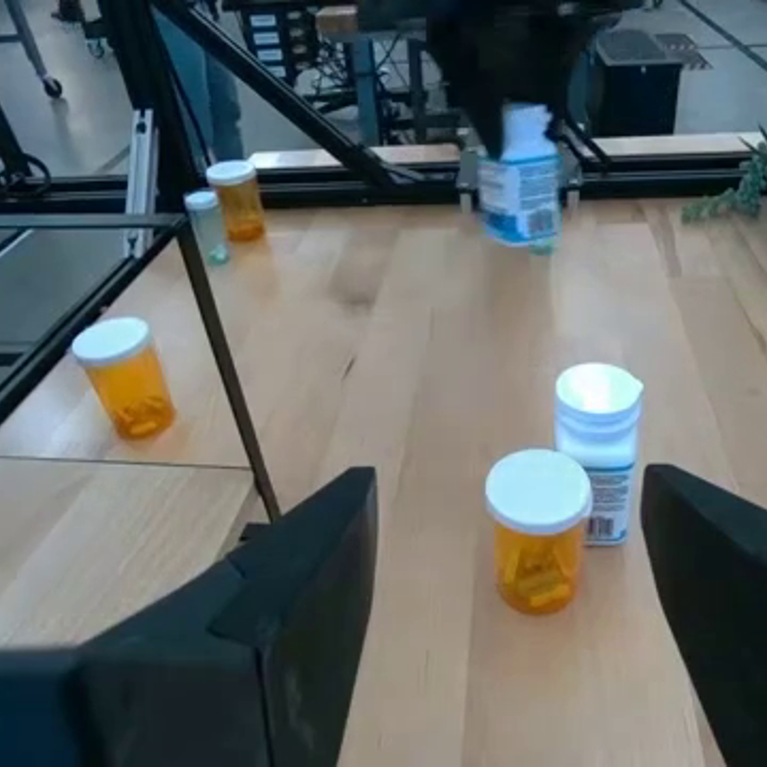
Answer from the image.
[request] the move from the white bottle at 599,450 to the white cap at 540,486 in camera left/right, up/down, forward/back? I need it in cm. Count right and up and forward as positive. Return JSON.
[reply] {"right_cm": -3.0, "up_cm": -1.3, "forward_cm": -2.1}
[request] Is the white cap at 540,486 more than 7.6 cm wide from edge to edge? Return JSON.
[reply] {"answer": false}
